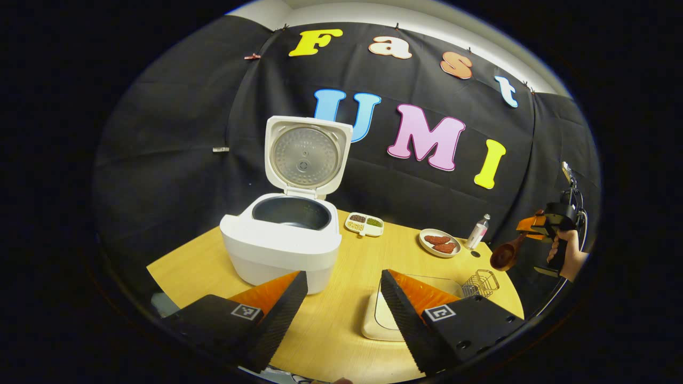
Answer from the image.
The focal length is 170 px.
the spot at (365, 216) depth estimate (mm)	772
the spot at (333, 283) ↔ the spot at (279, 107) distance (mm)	910
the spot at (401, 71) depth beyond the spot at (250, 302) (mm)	516
